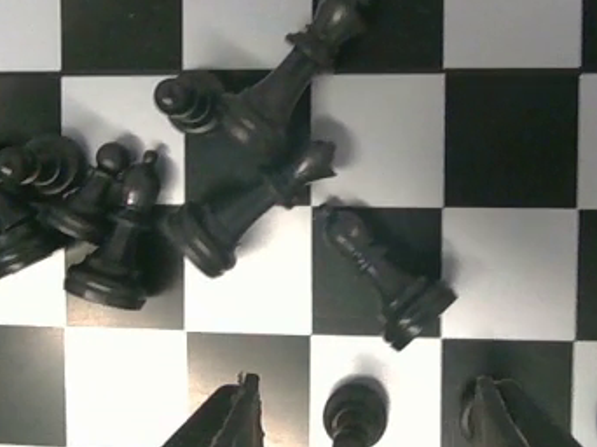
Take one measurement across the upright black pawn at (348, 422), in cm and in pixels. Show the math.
Real size ≈ 1.5 cm
Edges: (323, 422), (386, 422)
Size in the image = 386 − 323 = 63 px
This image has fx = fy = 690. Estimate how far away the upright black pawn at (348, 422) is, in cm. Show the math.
Distance = focal length × real size / size in the image = 690 × 1.5 / 63 = 16.4 cm
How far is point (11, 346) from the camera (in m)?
0.174
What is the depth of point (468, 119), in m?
0.161
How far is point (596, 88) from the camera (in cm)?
15.9
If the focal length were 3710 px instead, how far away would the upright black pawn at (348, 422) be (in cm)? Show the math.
Distance = focal length × real size / size in the image = 3710 × 1.5 / 63 = 88.3 cm
